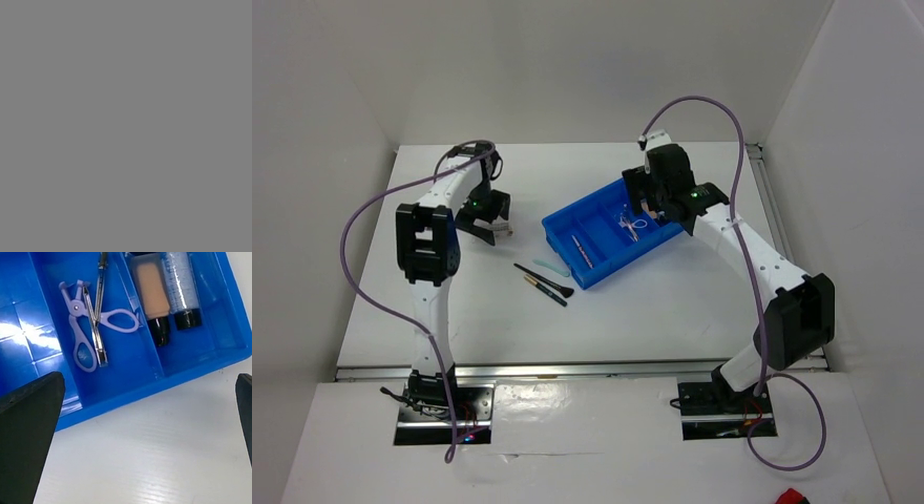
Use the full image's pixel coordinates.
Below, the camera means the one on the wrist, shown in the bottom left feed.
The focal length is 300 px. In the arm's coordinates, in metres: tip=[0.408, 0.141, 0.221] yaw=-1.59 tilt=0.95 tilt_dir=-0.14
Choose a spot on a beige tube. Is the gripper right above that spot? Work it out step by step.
Beige tube: at (150, 296)
Where the gripper would land: (126, 368)
Offset right in the image ~ 0.023 m
Offset up in the image ~ 0.077 m
Image right, in the arm's axes = (cos(yaw), sin(yaw)) = (cos(-1.59), sin(-1.59)) = (-0.019, -1.000)
Image up, in the arm's axes = (-sin(yaw), cos(yaw)) = (1.000, -0.019)
Move = offset right * image right + offset up * image up = 0.023 * (-0.019, -1.000) + 0.077 * (1.000, -0.019) = (0.077, -0.024) m
New position = tip + move = (0.408, 0.141) + (0.077, -0.024) = (0.485, 0.117) m
Length of the move = sqrt(0.077**2 + (-0.024)**2) = 0.081 m
Lined up (within 0.02 m)? 0.081 >= 0.02, so no
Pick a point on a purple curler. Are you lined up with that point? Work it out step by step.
Purple curler: at (76, 309)
Where the gripper would land: (126, 368)
Offset right in the image ~ -0.055 m
Offset up in the image ~ 0.064 m
Image right, in the arm's axes = (cos(yaw), sin(yaw)) = (cos(-1.59), sin(-1.59)) = (-0.019, -1.000)
Image up, in the arm's axes = (-sin(yaw), cos(yaw)) = (1.000, -0.019)
Move = offset right * image right + offset up * image up = -0.055 * (-0.019, -1.000) + 0.064 * (1.000, -0.019) = (0.065, 0.054) m
New position = tip + move = (0.408, 0.141) + (0.065, 0.054) = (0.473, 0.195) m
Length of the move = sqrt(0.065**2 + 0.054**2) = 0.085 m
Lined up (within 0.02 m)? 0.085 >= 0.02, so no
